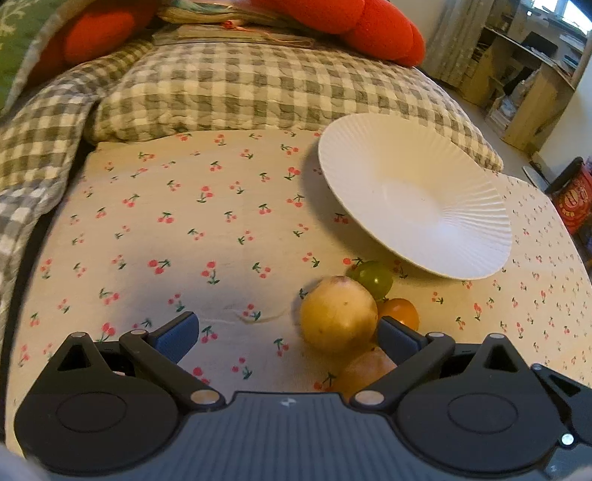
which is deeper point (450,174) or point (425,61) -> Between point (450,174) and point (425,61), the object deeper in the scene is point (425,61).
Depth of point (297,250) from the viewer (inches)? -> The camera sees point (297,250) at a depth of 8.6 inches.
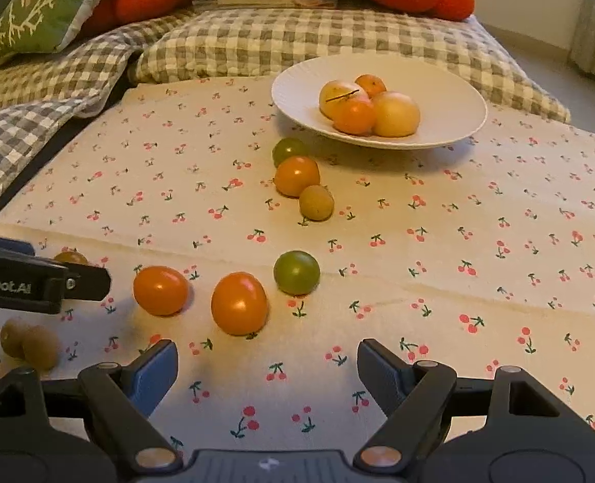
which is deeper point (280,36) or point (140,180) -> Between point (280,36) and point (140,180), the object deeper in the scene is point (280,36).
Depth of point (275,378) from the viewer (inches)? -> The camera sees point (275,378) at a depth of 7.8 inches.
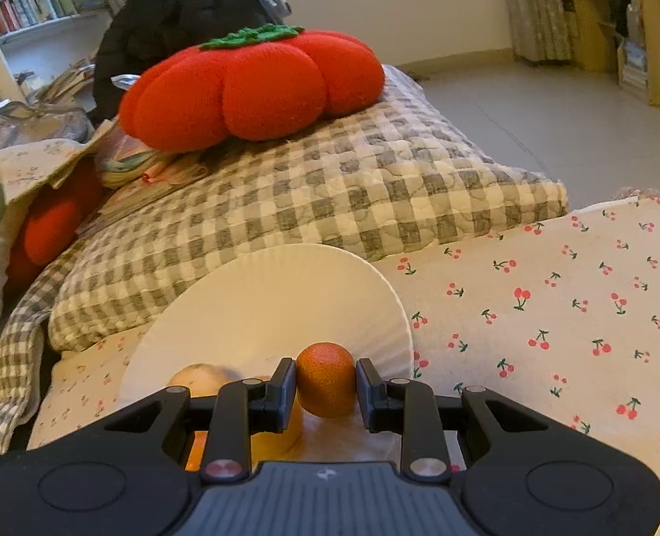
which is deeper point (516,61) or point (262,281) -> Between point (516,61) and point (262,281), the object deeper in the scene is point (516,61).
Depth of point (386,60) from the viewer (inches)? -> The camera sees point (386,60) at a depth of 71.9 inches.
